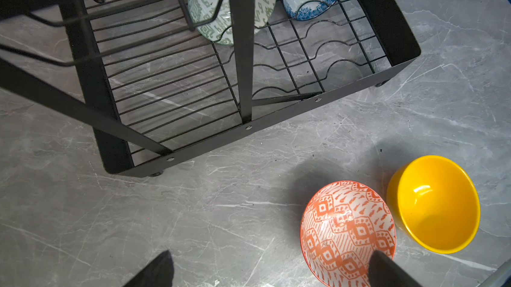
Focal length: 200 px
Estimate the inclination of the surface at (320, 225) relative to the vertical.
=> 75 deg
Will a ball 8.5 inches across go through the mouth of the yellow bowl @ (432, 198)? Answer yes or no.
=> No
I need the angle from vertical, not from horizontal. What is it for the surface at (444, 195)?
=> 33 deg
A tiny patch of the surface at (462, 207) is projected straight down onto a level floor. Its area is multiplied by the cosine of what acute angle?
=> 77 deg
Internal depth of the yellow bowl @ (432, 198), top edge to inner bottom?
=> 1.8 inches
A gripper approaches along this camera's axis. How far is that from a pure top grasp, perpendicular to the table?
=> 12 deg
